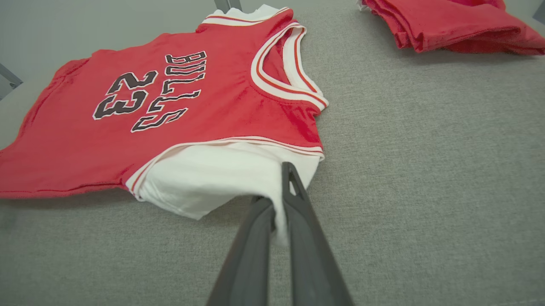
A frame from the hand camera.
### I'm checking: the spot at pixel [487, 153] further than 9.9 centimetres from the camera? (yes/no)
Yes

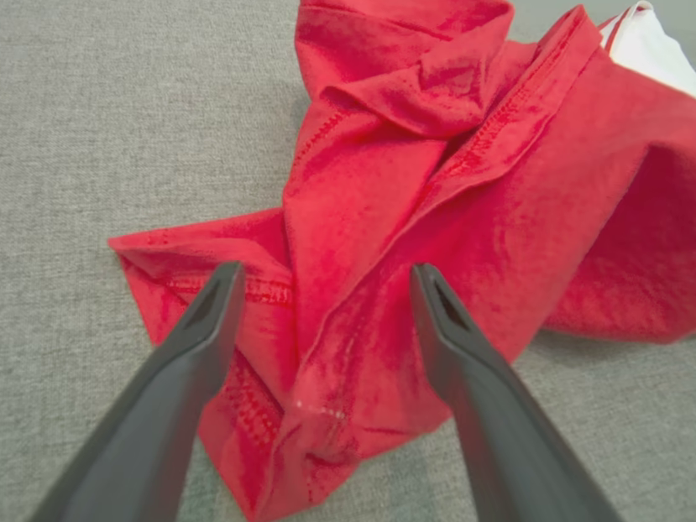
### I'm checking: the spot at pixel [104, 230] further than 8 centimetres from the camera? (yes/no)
Yes

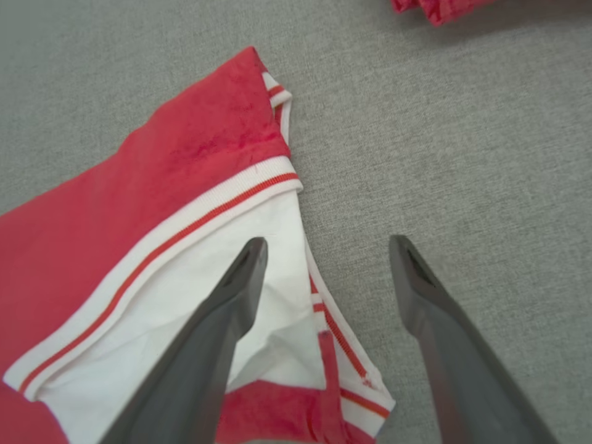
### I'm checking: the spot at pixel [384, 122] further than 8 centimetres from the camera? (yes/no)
Yes

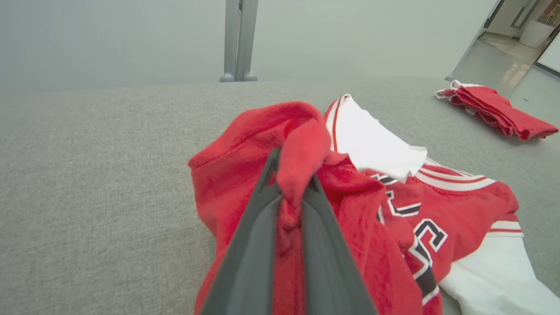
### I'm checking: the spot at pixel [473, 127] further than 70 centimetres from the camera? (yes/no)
No

